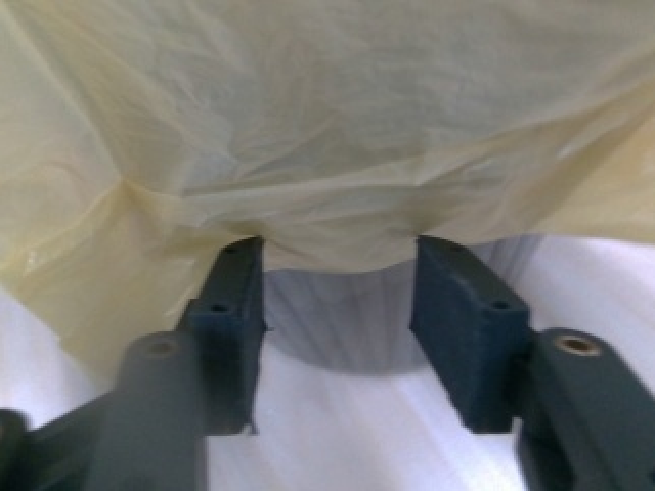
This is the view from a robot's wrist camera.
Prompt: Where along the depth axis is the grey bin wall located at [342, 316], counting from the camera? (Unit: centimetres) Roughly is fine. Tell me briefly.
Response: The distance from the camera to the grey bin wall located at [342, 316] is 23 cm.

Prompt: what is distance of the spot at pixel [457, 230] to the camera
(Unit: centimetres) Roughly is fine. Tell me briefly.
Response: The estimated depth of the spot at pixel [457, 230] from the camera is 11 cm.

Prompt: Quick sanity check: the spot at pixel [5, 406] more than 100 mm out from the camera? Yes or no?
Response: Yes

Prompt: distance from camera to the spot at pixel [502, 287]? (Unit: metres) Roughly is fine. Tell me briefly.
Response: Along the camera's viewing axis, the spot at pixel [502, 287] is 0.08 m out.

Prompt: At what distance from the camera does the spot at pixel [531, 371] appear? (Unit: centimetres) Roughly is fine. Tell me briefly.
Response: From where the picture was taken, the spot at pixel [531, 371] is about 7 cm away.

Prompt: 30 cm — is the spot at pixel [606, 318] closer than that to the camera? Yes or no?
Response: Yes

